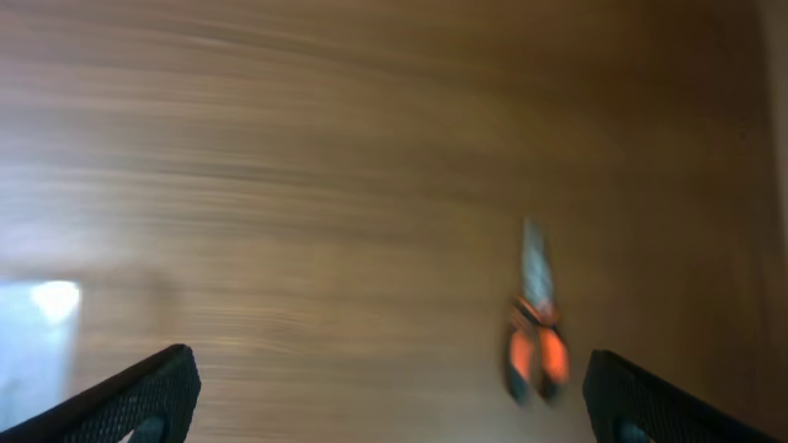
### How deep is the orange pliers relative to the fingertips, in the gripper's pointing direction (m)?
About 0.229 m along the axis.

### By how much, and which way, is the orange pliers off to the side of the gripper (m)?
0.137 m right to line up with the orange pliers.

